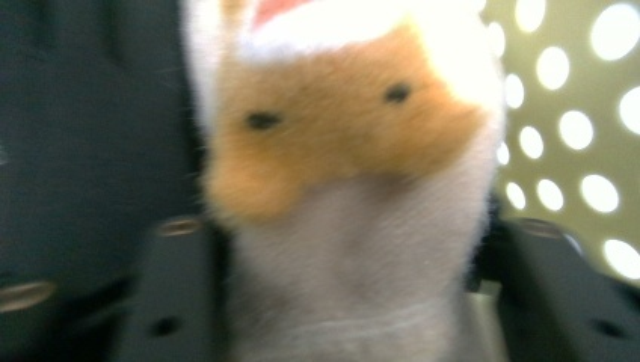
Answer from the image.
Say whether the point at (151, 107) is located less than 5 cm from the camera that shot this.
=> no
Distance of the point at (554, 38) from the lens? Use cm.
=> 7.2 cm
how far away is the point at (513, 86) from the camera in this shot
Use cm.
=> 7.6 cm
